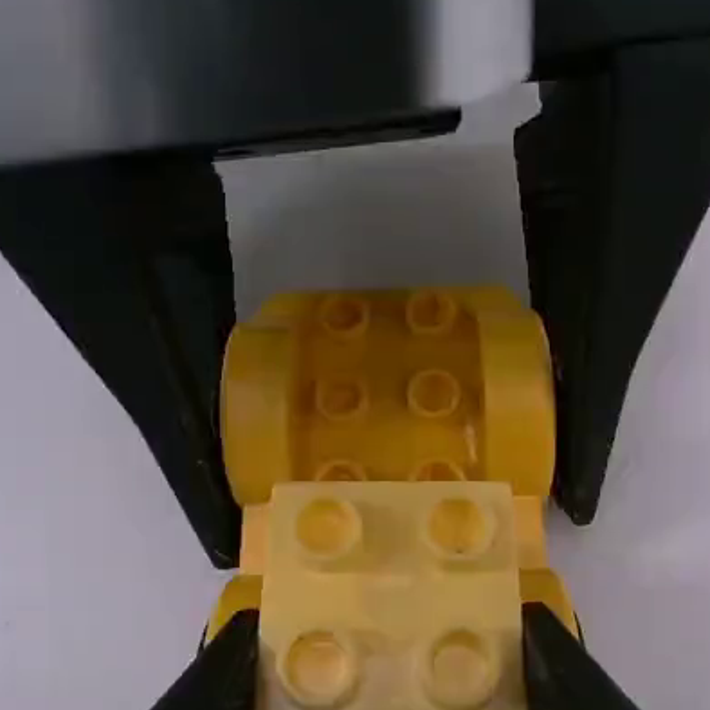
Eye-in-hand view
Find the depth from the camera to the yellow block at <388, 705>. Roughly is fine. 8 cm
